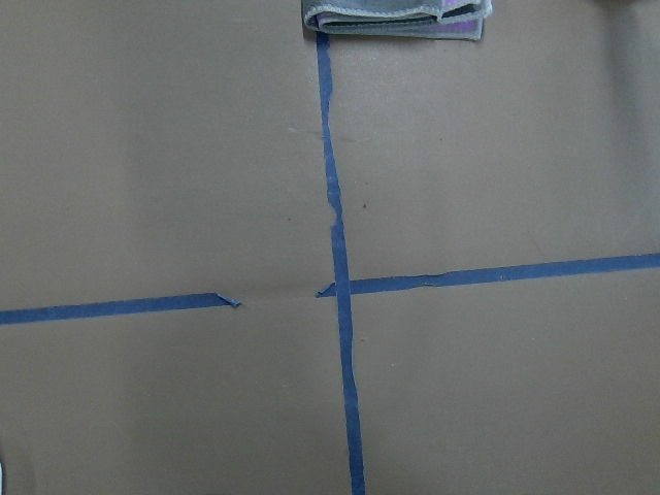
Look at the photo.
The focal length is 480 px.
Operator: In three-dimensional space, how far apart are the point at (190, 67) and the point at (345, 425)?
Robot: That's roughly 282 mm.
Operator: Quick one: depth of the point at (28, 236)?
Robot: The camera is 345 mm from the point at (28, 236).
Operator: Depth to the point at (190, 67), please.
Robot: It's about 353 mm away.
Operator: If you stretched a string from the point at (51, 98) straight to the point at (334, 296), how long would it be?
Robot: 256 mm or so.
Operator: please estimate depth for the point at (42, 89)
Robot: Its depth is about 353 mm.
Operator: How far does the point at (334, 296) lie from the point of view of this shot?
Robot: The point at (334, 296) sits about 339 mm away.
